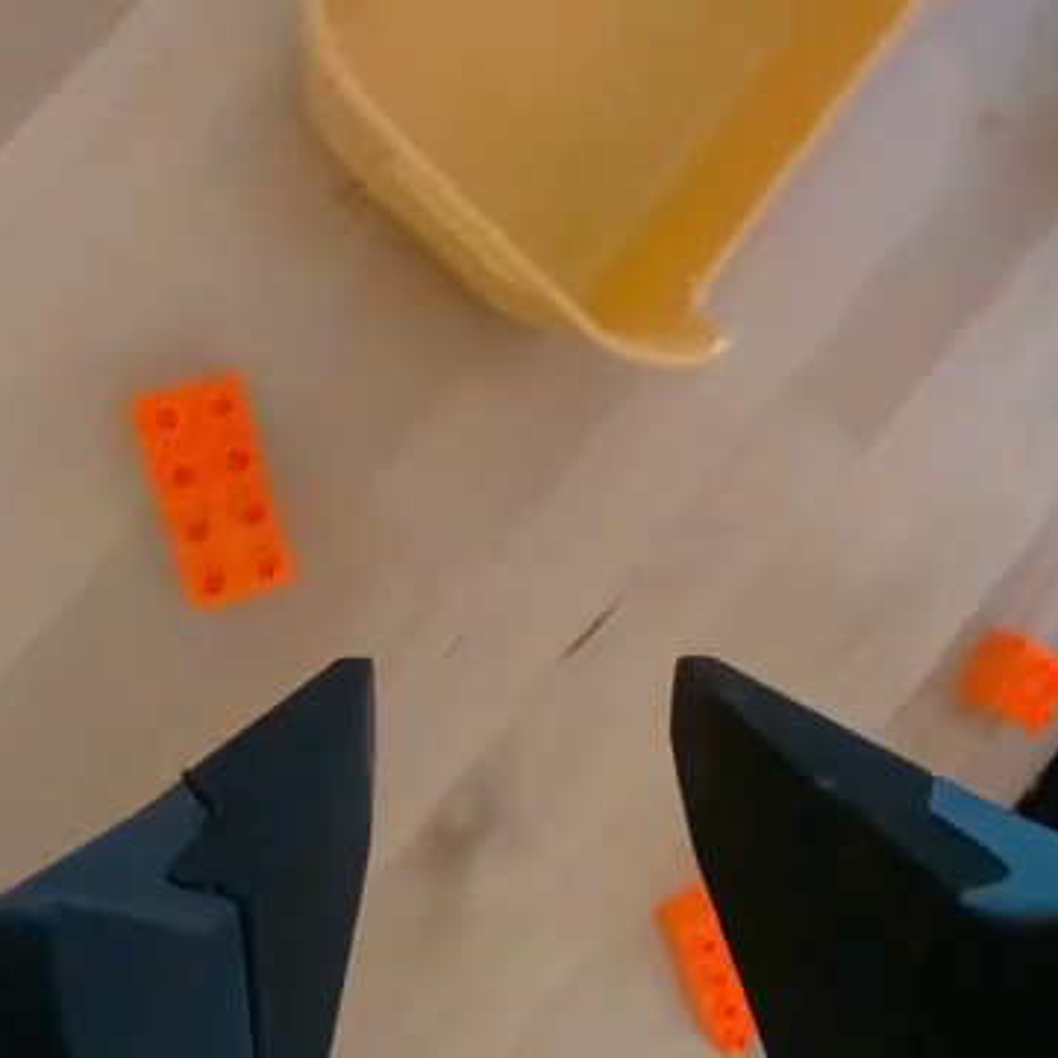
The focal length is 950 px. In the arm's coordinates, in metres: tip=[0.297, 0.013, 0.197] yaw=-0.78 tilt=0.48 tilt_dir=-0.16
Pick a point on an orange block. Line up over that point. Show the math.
Orange block: at (195, 421)
Spot straight below the gripper: (218, 562)
Error right in the picture ≈ -0.006 m
Error up in the picture ≈ 0.040 m
Picture right, in the arm's axes = (cos(yaw), sin(yaw)) = (cos(-0.78), sin(-0.78)) = (0.711, -0.703)
Picture up, in the arm's axes = (-sin(yaw), cos(yaw)) = (0.703, 0.711)
Move = error right × picture right + error up × picture up = -0.006 × (0.711, -0.703) + 0.040 × (0.703, 0.711) = (0.024, 0.033) m
Target = tip + move = (0.297, 0.013) + (0.024, 0.033) = (0.321, 0.046) m
Distance to move = √(0.024² + 0.033²) = 0.041 m
Lined up before the move (within 0.02 m)? 0.041 ≥ 0.02, so no
